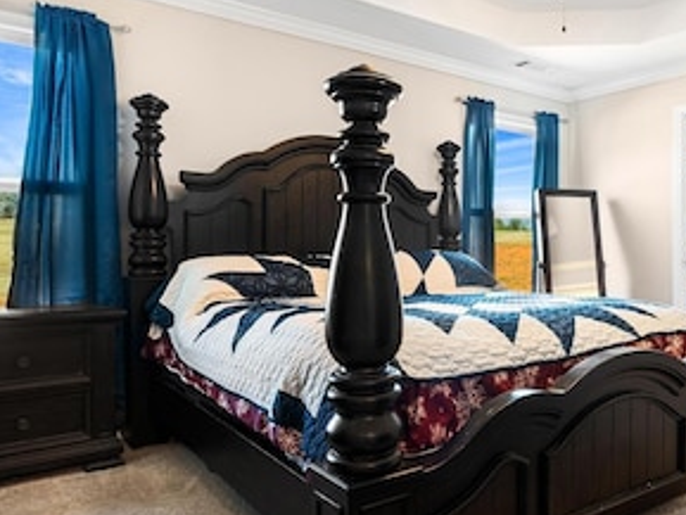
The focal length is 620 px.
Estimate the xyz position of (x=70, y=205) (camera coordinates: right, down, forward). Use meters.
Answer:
(-1.25, -0.25, 3.44)

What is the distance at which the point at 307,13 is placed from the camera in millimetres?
3869

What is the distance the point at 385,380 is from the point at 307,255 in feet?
7.74

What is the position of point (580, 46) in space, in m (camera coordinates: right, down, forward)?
(1.62, -1.43, 4.01)

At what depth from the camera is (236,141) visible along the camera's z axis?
154 inches

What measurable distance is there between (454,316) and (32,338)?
189cm

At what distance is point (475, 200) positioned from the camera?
14.9ft

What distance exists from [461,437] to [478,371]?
0.69 feet

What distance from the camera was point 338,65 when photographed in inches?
164

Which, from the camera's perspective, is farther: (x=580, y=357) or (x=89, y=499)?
(x=89, y=499)

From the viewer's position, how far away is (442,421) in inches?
64.9

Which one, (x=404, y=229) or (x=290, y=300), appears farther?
(x=404, y=229)

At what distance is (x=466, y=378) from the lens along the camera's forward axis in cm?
169

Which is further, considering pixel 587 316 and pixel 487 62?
pixel 487 62

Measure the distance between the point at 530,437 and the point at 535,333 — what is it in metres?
0.35

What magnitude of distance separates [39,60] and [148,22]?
1.94 feet

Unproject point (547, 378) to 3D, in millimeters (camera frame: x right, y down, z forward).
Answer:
(642, 379, 1846)

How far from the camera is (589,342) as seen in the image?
1.94 meters

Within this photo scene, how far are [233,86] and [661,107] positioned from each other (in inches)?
119

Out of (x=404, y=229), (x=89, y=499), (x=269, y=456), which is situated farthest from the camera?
(x=404, y=229)

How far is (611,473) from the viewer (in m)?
1.87

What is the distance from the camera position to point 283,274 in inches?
126

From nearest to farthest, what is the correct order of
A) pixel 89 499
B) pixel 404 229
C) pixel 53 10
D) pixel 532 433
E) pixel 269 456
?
pixel 532 433 → pixel 269 456 → pixel 89 499 → pixel 53 10 → pixel 404 229
